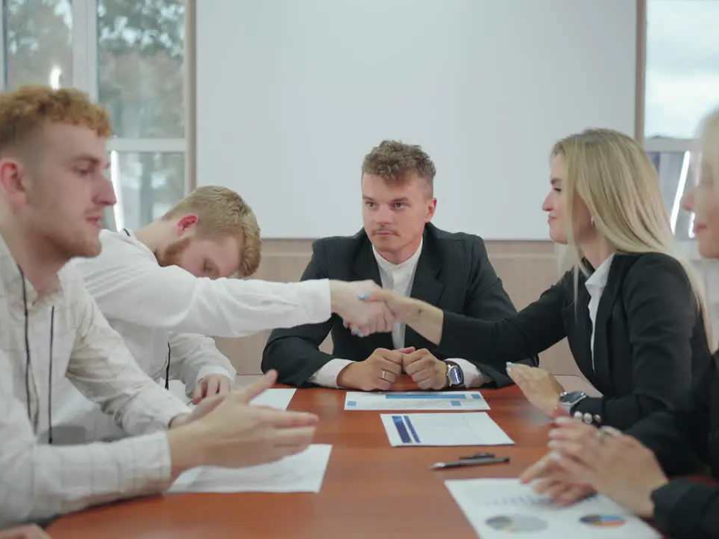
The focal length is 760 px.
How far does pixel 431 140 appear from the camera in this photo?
408 centimetres

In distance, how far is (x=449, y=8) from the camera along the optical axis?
4.04m

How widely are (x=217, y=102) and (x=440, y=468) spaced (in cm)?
318

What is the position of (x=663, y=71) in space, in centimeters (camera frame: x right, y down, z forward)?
(187, -122, 455)

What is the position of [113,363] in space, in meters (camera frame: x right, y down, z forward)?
(-0.52, 0.20, 1.63)

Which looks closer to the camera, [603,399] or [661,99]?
[603,399]

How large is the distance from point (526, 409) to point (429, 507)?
859 millimetres

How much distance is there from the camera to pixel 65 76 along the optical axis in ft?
15.4

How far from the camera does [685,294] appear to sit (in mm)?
1762

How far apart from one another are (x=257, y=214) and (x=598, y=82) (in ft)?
6.49

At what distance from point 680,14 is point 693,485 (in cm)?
425

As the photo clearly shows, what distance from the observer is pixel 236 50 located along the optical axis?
409 centimetres

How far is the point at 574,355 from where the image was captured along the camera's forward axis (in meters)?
2.16

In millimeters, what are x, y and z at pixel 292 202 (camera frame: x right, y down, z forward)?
(-362, -364, 4131)

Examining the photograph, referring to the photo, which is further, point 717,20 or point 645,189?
point 717,20

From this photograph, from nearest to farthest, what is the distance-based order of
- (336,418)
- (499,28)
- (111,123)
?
(111,123) → (336,418) → (499,28)

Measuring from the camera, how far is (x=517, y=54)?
405 centimetres

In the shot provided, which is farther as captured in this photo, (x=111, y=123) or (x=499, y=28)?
(x=499, y=28)

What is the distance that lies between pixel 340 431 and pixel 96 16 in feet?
12.6

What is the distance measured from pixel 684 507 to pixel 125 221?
4.19 m

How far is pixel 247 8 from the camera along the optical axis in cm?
408

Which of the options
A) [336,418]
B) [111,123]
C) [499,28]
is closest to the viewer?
[111,123]

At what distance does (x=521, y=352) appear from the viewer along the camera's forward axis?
2.32m
